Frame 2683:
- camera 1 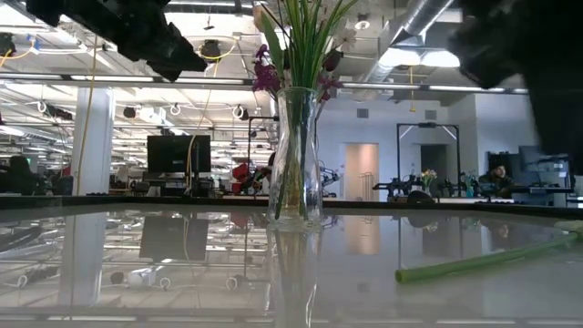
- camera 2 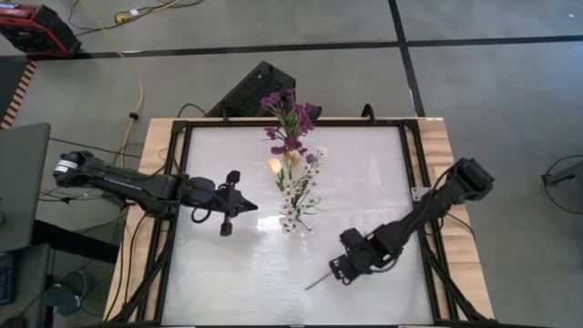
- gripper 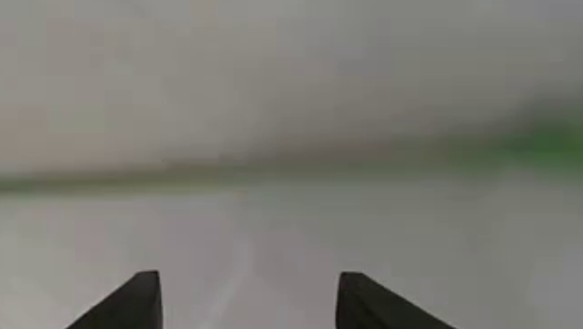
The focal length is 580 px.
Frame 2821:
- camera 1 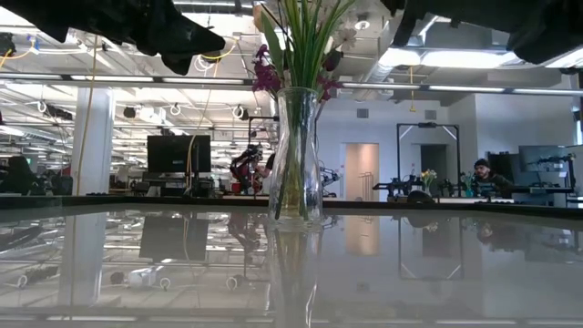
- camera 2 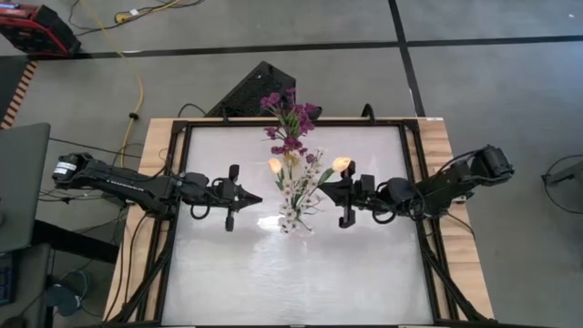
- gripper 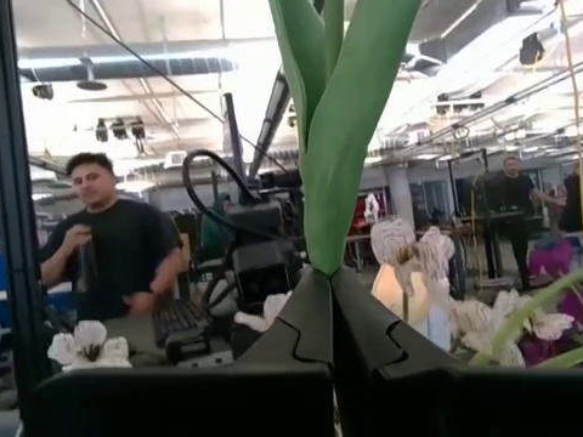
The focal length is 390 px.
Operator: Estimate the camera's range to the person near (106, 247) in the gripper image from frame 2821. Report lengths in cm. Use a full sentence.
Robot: The person near (106, 247) in the gripper image from frame 2821 sits 151.0 cm from the camera.
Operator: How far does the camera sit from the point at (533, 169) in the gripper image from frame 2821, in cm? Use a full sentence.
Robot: The camera depth at the point at (533, 169) in the gripper image from frame 2821 is 454.2 cm.
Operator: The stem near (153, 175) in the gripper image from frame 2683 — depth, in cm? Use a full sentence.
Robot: The stem near (153, 175) in the gripper image from frame 2683 is at a depth of 16.5 cm.
